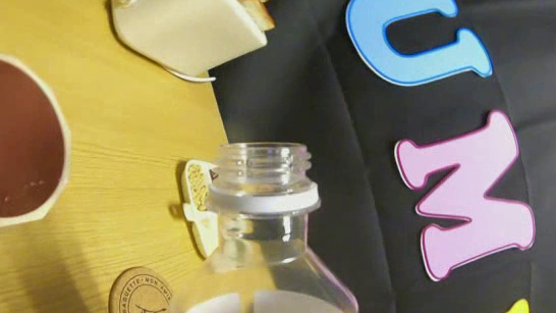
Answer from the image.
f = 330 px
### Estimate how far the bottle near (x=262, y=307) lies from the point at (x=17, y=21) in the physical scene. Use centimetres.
about 33.4 centimetres

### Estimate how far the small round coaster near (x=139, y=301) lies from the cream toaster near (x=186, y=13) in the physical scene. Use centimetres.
about 35.6 centimetres

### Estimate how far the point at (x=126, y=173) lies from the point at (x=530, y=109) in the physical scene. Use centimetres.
about 79.3 centimetres

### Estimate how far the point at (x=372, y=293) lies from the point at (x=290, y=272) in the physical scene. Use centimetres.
about 67.0 centimetres

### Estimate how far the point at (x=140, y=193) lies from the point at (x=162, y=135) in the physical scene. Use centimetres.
about 11.9 centimetres

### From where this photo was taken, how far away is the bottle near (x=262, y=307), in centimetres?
about 8.4 centimetres

